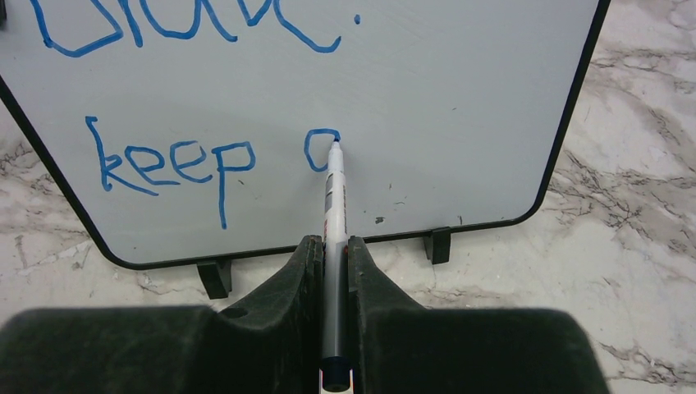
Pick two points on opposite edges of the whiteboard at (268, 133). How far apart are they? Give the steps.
True span ≈ 29.6 cm
Endpoints: (25, 133), (562, 133)
Span in pixels = 562 - 25 = 537 px
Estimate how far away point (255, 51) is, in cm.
17.0
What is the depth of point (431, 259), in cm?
25.9
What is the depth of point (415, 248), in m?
0.276
